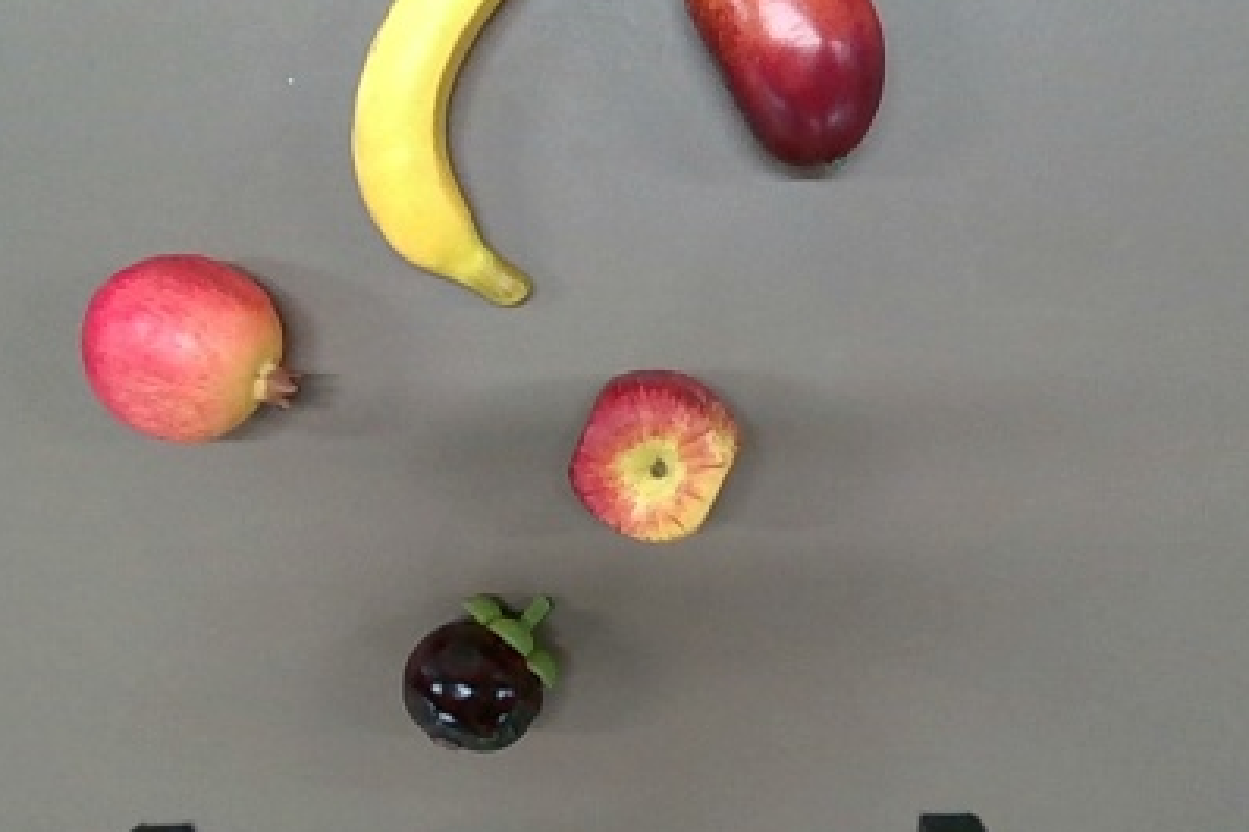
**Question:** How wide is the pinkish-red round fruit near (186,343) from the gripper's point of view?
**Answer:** Roughly 7.8 cm.

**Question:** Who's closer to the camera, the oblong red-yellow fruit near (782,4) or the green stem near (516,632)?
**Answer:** It looks like the oblong red-yellow fruit is nearer.

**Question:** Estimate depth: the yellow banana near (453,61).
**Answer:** 48.8 cm.

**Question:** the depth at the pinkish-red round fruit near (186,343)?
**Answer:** Close to 47.5 cm.

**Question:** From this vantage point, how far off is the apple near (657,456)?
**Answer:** 48.2 cm.

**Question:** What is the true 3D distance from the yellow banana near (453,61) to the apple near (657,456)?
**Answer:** Looks like 17.8 cm.

